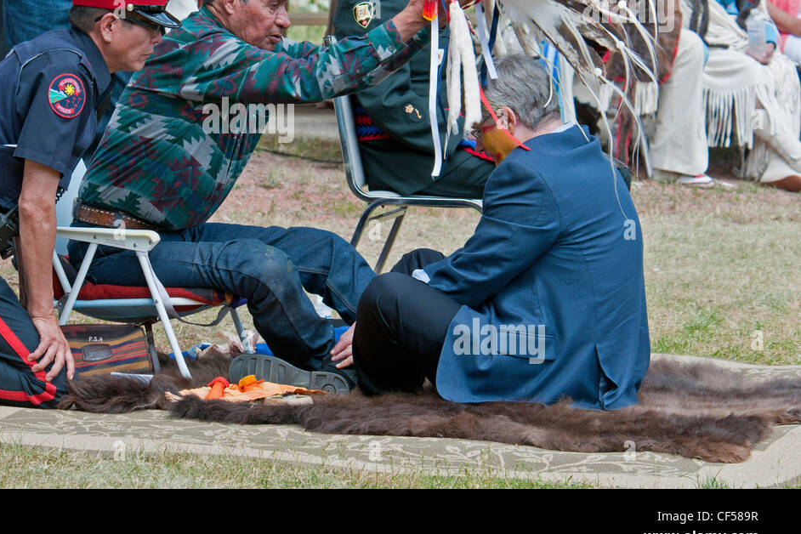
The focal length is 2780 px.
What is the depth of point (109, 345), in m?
8.62
